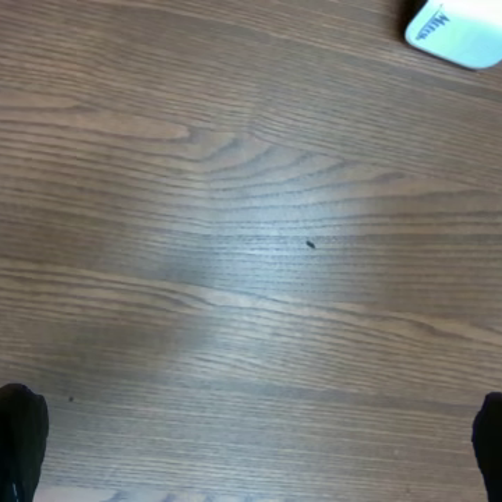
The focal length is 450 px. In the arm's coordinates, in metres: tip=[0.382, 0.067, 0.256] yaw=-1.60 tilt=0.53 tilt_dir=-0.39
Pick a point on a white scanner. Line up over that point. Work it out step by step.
White scanner: at (467, 32)
Where the gripper would land: (187, 307)
Error right in the picture ≈ 0.215 m
Error up in the picture ≈ 0.220 m
Picture right, in the arm's axes = (cos(yaw), sin(yaw)) = (cos(-1.60), sin(-1.60)) = (-0.029, -1.000)
Picture up, in the arm's axes = (-sin(yaw), cos(yaw)) = (1.000, -0.029)
Move = error right · picture right + error up · picture up = 0.215 · (-0.029, -1.000) + 0.220 · (1.000, -0.029) = (0.214, -0.221) m
New position = tip + move = (0.382, 0.067) + (0.214, -0.221) = (0.596, -0.154) m
Length of the move = √(0.214² + (-0.221)²) = 0.308 m
Lined up to begin with (within 0.02 m)? 0.308 ≥ 0.02, so no
